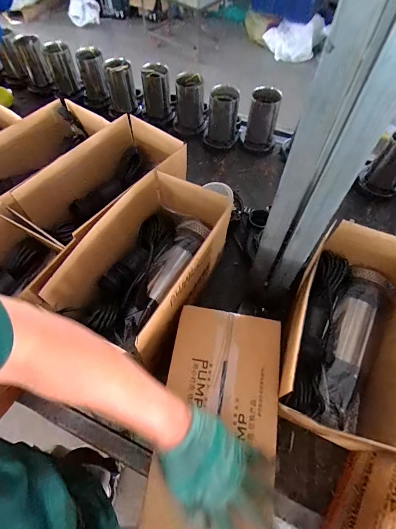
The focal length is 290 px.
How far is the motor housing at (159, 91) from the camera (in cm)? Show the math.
Endpoints: (154, 62), (160, 127)
Actual span ≈ 23.5 cm
Apparent span = √((160 - 154)² + (127 - 62)²) = 65 px
Depth = focal length × actual span / apparent span = 290 × 23.5 / 65 = 104.8 cm
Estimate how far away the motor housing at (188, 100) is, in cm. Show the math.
Endpoints: (190, 72), (189, 136)
Actual span ≈ 22.8 cm
Apparent span = √((190 - 189)² + (136 - 72)²) = 64 px
Depth = focal length × actual span / apparent span = 290 × 22.8 / 64 = 103.3 cm
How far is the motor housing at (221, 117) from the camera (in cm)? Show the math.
Endpoints: (227, 84), (219, 150)
Actual span ≈ 21.9 cm
Apparent span = √((227 - 219)² + (150 - 84)²) = 66 px
Depth = focal length × actual span / apparent span = 290 × 21.9 / 66 = 96.2 cm
